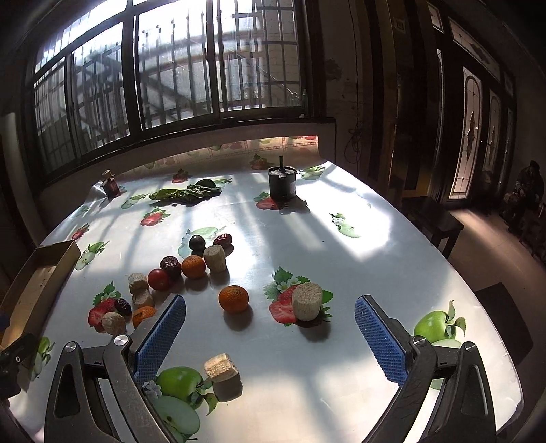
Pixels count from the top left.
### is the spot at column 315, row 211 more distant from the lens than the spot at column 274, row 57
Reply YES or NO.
NO

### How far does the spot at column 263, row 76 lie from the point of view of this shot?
I'd say 109.6 cm.

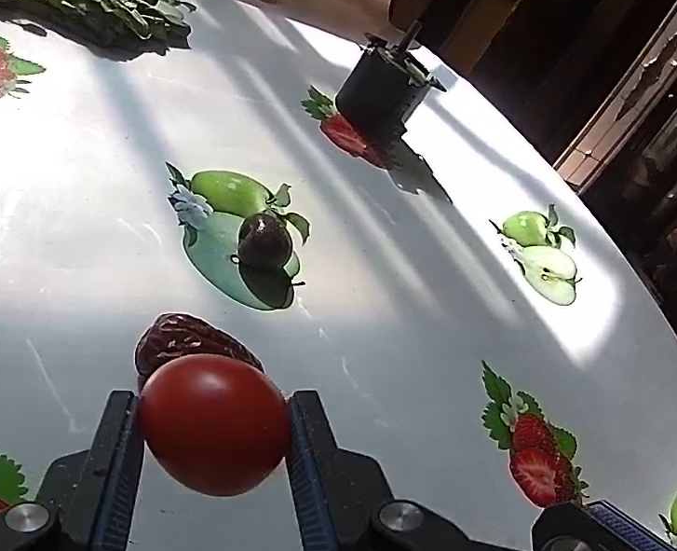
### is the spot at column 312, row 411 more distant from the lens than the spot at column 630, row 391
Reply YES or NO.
NO

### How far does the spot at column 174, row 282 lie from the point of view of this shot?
I'd say 22.4 cm.

